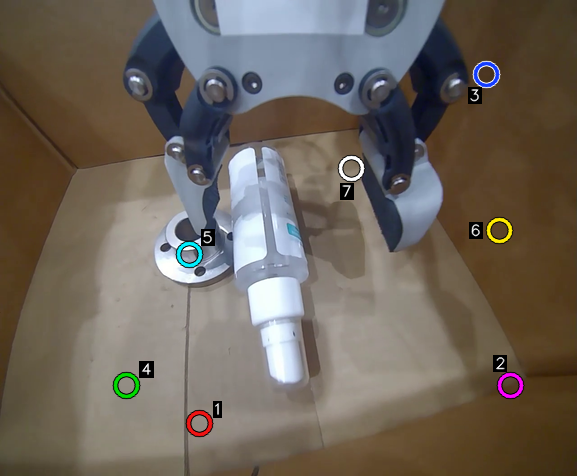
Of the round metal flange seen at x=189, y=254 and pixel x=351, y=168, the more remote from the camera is pixel x=351, y=168.
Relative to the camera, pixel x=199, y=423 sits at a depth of 9.9 centimetres.
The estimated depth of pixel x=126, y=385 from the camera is 10.6 centimetres.
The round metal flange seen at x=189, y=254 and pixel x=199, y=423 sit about 8.8 centimetres from each other.
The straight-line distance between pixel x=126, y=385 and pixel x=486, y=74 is 25.1 centimetres.
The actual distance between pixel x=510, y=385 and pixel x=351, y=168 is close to 17.4 centimetres.
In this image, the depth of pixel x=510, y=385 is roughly 10.3 centimetres.
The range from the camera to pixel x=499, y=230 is 11.3 centimetres.
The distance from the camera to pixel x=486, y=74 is 10.4 centimetres.
